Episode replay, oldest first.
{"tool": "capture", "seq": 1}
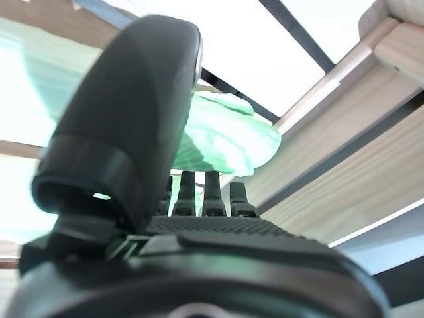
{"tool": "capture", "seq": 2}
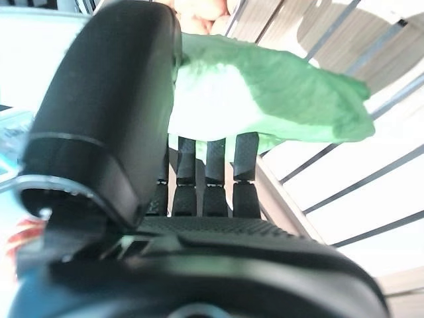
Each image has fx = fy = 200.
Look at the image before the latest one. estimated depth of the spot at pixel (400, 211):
5.9 inches
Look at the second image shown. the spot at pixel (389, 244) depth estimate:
9.8 inches
